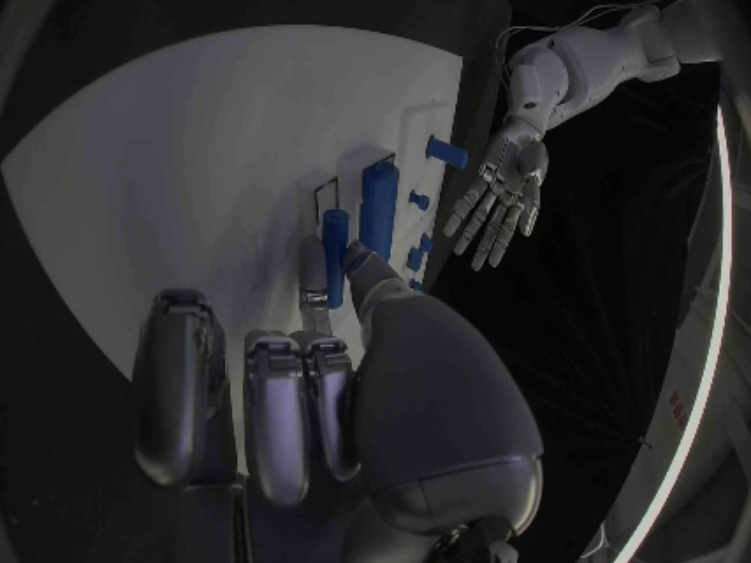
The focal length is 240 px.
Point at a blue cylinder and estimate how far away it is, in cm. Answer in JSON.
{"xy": [379, 180], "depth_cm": 14.1}
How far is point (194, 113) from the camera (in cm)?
6.4
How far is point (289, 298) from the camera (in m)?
0.16
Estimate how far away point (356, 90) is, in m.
0.13
